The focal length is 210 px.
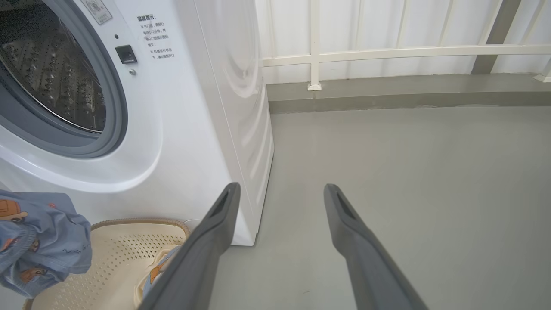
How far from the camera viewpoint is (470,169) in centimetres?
63.7

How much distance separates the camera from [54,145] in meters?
0.396

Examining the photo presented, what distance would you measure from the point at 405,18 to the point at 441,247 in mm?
878

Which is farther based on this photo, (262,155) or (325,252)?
(262,155)

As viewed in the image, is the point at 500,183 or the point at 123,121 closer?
the point at 123,121

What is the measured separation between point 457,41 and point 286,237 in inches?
43.10

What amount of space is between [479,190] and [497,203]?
0.162 feet

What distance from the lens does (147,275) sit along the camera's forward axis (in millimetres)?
375

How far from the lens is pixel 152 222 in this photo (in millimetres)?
470

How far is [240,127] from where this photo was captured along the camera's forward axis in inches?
16.29

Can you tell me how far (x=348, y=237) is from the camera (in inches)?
3.14

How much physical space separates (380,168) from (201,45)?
0.634 m

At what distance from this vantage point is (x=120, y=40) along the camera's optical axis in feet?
0.856

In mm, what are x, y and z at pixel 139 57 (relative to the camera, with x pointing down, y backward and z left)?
(-128, -272, 176)

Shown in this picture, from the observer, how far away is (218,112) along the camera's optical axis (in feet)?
1.066

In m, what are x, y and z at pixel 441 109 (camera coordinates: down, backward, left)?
(-0.208, -0.939, -0.742)

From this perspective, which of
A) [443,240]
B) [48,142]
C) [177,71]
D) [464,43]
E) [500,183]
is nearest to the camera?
[177,71]
